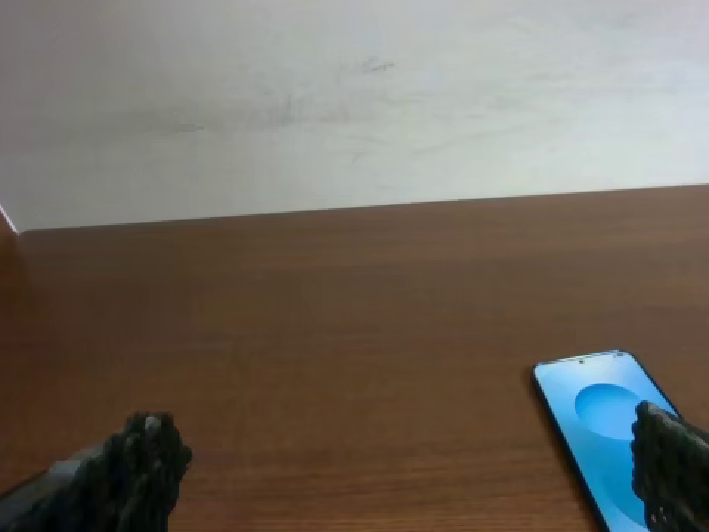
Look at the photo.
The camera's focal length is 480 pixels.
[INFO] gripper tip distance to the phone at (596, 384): 26.4 cm.
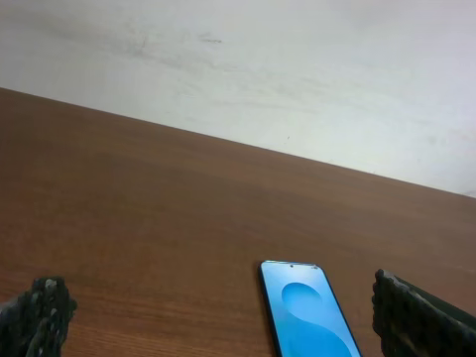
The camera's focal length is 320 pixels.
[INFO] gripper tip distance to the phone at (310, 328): 23.8 cm.
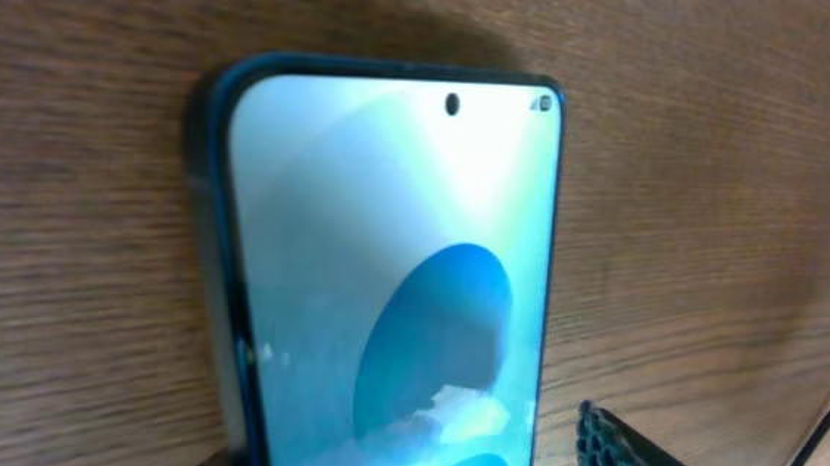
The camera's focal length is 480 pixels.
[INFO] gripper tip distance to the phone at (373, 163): 5.5 cm.
